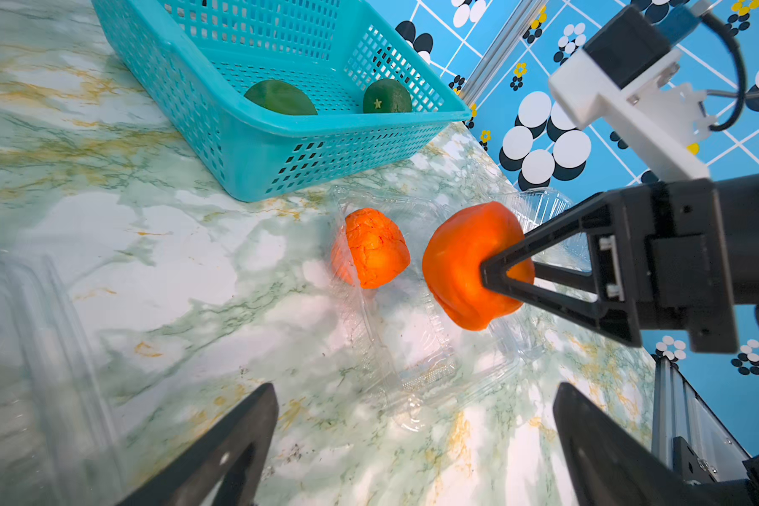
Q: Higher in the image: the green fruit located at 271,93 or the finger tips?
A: the green fruit located at 271,93
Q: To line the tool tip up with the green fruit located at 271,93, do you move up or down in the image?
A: up
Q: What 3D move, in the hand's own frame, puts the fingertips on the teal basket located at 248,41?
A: 20 cm left, 13 cm up, 35 cm forward
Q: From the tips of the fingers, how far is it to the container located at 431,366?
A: about 17 cm
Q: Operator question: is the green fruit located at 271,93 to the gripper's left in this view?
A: yes
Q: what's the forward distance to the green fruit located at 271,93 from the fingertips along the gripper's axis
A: about 20 cm
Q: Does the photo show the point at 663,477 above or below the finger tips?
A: below
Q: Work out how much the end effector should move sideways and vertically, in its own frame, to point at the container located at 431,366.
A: 2 cm right, 12 cm down
